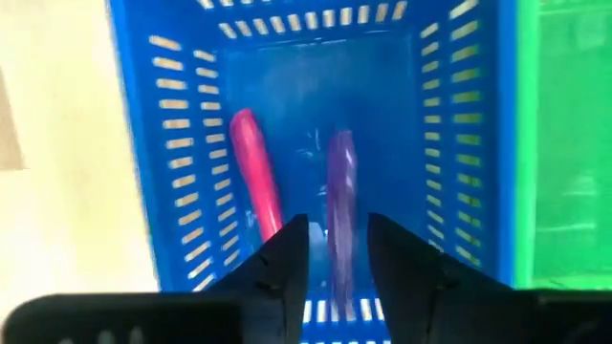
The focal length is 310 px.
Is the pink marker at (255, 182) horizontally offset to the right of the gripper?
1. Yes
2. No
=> 2
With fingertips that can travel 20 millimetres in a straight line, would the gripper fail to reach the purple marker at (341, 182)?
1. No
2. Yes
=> 2
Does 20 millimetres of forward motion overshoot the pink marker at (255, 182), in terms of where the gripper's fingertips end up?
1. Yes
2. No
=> 2
